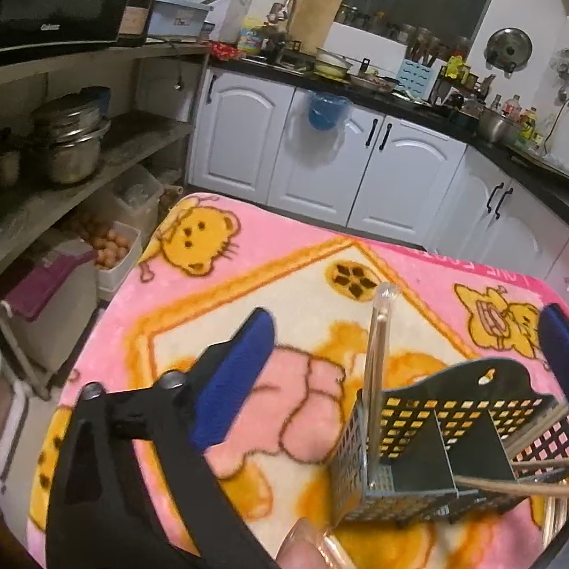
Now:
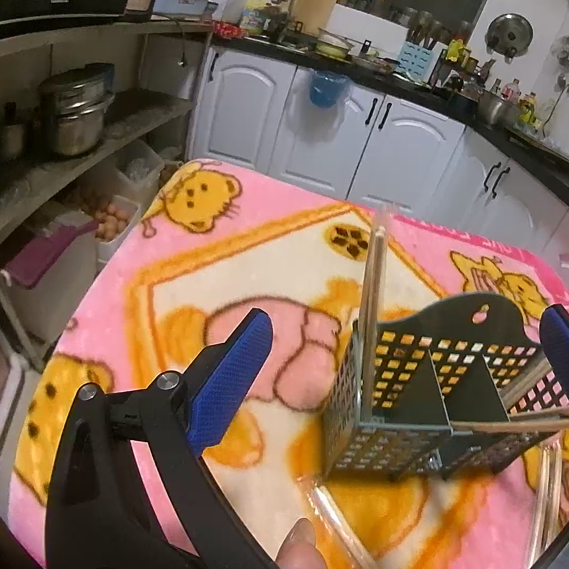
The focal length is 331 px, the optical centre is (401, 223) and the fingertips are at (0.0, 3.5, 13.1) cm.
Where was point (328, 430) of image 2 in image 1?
[336, 483]
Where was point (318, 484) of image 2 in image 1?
[327, 534]
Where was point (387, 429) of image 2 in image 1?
[395, 495]
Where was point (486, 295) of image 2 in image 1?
[492, 357]
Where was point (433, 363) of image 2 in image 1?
[438, 420]
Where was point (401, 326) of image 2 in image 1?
[406, 392]
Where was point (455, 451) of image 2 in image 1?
[461, 503]
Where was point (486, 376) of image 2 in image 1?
[492, 429]
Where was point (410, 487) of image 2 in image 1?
[418, 533]
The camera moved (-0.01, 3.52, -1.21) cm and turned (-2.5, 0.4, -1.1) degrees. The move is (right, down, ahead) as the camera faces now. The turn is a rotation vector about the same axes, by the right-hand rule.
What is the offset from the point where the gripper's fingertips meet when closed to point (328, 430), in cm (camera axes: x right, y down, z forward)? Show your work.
Match in image 1: (336, 483)
Lens distortion: too large to triangulate
Estimated depth ≈ 22.2 cm
Right of the camera ≈ -5.8 cm
Down from the camera ≈ 16.5 cm
From the fingertips = (right, down, depth) − fingertips = (-5.8, 16.5, 22.2) − (0.0, 3.5, 13.1) = (-5.8, 13.0, 9.1) cm
Would the fingertips close on that exact spot? no
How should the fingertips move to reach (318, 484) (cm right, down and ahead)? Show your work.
Match in image 1: (327, 534)
Lens distortion: too large to triangulate
Estimated depth ≈ 19.2 cm
Right of the camera ≈ -6.5 cm
Down from the camera ≈ 20.4 cm
From the fingertips = (right, down, depth) − fingertips = (-6.5, 20.4, 19.2) − (0.0, 3.5, 13.1) = (-6.5, 16.9, 6.1) cm
Would the fingertips close on that exact spot? no
